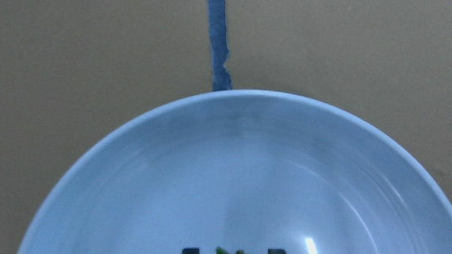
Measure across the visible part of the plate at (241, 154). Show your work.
Physical size ≈ 16.1 cm
Edges: (63, 176), (430, 176)
Size in pixels = 430 - 63 = 367 px
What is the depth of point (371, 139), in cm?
16.3
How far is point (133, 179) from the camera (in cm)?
17.2
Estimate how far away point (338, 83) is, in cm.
18.3
